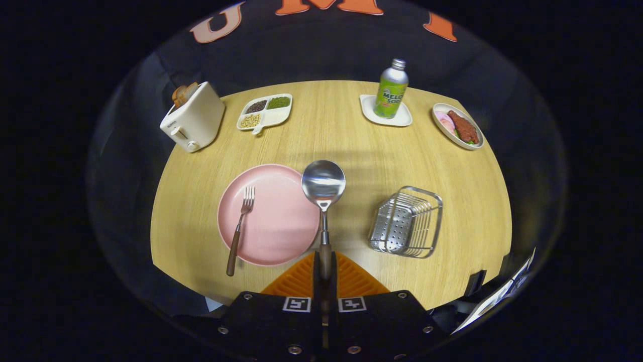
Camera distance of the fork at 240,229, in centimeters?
26.0

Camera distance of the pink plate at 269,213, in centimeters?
29.3

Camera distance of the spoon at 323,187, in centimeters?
16.6

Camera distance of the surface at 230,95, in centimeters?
49.7

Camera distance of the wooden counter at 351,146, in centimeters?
35.1

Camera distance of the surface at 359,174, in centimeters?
32.3

